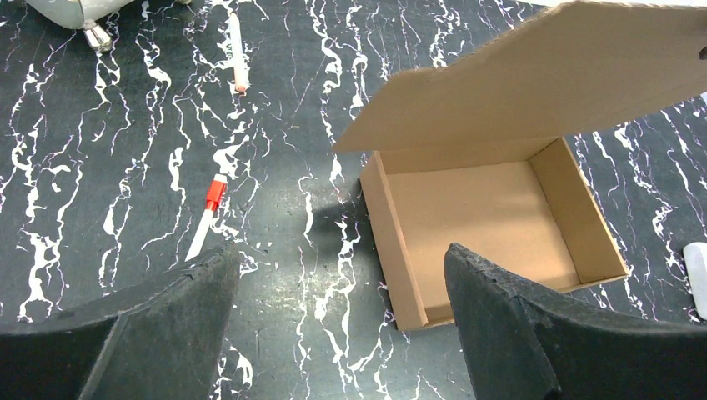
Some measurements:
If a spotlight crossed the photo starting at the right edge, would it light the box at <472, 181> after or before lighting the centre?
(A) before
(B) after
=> A
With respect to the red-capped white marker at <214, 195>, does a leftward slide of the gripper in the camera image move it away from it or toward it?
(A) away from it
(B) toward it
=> B
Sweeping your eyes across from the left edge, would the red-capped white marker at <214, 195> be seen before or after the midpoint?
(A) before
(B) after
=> A
